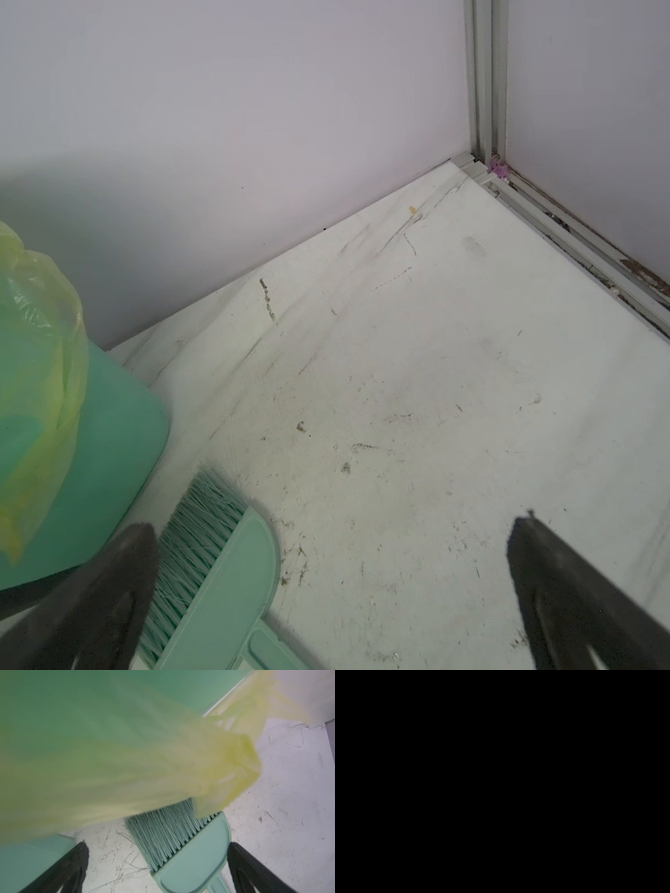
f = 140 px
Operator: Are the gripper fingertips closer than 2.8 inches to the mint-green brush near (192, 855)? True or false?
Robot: false
